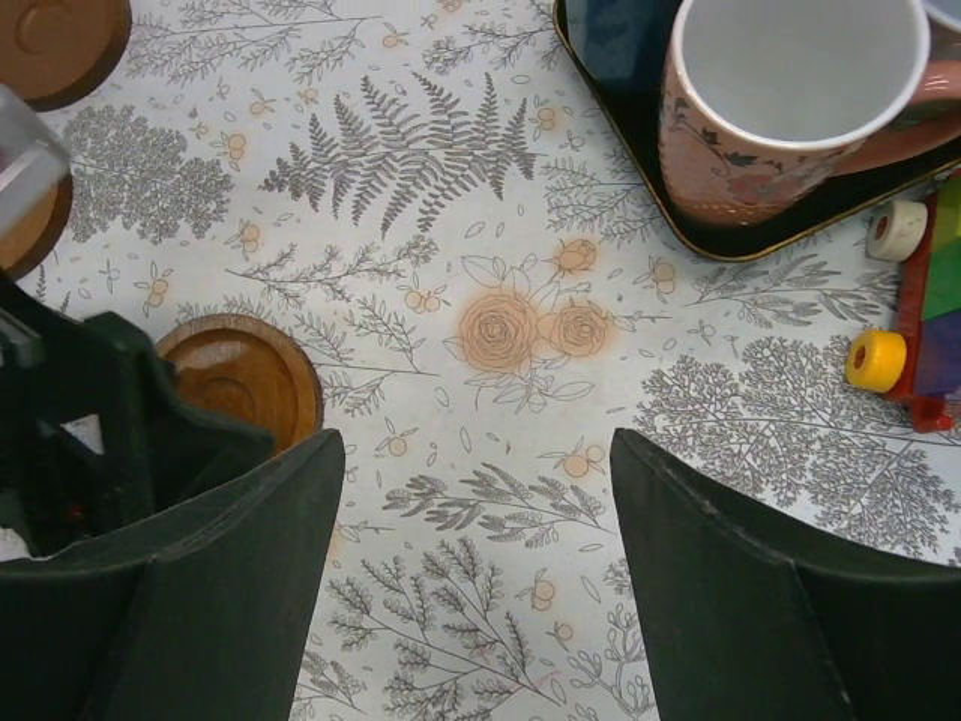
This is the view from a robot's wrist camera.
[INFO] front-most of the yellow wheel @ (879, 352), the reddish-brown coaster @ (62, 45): yellow wheel
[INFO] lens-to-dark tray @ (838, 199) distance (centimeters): 26.6
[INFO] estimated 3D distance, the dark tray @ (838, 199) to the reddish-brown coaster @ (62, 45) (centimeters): 45.4
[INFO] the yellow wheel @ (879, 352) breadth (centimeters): 2.3
